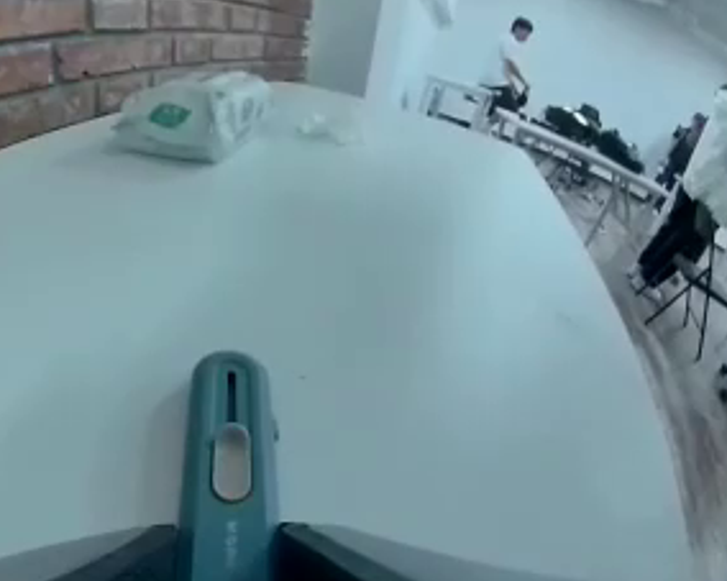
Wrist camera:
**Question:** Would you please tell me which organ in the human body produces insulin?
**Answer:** The pancreas

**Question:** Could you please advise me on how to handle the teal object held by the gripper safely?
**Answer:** It looks like a utility knife, so please keep the blade retracted and hold it firmly by its body.

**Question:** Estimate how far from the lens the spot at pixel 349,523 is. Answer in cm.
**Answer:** approximately 11.5 cm

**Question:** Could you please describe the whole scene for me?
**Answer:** A gripper holds a teal tool with a pale slider above a white tabletop, with a soft white package with a green mark near a brick wall. In the background, people are in a bright room with tables and dark items.

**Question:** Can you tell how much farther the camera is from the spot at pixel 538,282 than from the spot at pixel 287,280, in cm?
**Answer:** approximately 9.7 cm

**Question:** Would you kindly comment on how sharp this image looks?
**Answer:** The image is rather soft and slightly blurry, especially in the background.

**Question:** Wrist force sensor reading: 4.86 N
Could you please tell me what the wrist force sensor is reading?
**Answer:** 4.86 N

